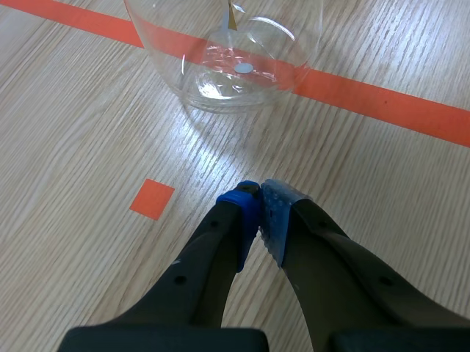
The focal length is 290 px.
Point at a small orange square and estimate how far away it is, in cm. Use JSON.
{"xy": [151, 198], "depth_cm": 15.9}
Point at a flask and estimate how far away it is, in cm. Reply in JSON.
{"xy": [227, 59], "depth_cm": 18.3}
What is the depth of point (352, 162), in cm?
14.3
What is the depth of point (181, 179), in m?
0.160
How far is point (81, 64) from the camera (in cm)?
21.2
